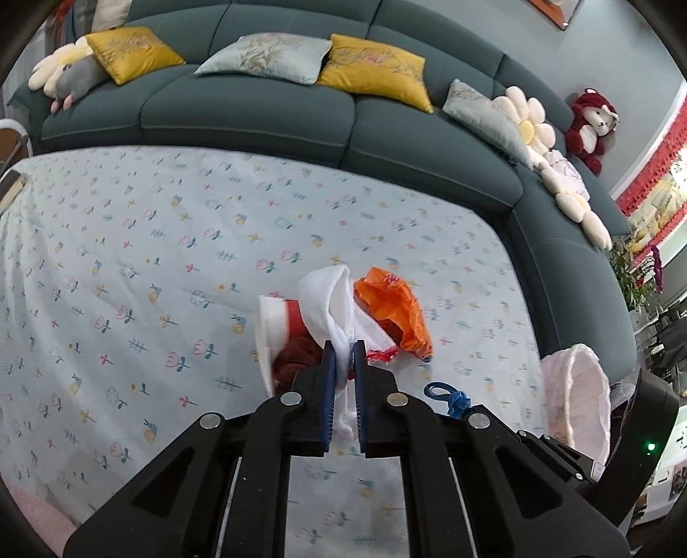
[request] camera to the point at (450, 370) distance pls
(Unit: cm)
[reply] approx. 27.0 centimeters
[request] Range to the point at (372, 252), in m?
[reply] approx. 0.332 meters
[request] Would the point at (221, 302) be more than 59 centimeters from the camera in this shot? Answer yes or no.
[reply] no
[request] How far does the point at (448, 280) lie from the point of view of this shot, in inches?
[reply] approx. 13.5 inches
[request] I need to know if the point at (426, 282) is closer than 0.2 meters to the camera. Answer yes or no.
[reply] no
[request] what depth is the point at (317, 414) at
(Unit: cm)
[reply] approx. 7.3 centimeters
